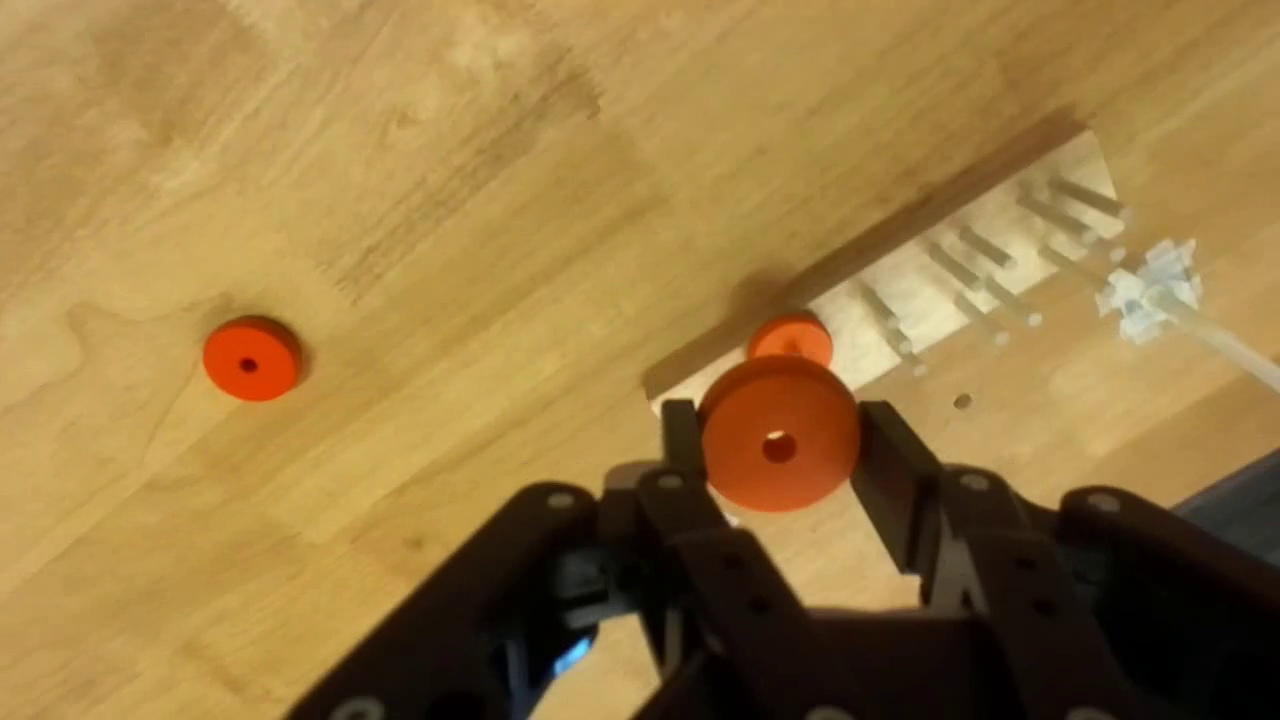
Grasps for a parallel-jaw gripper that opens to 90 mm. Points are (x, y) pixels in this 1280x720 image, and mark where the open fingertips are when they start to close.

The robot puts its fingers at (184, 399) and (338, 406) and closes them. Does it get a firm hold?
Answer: No

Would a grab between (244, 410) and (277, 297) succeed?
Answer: Yes

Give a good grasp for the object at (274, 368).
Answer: [[187, 314], [321, 390]]

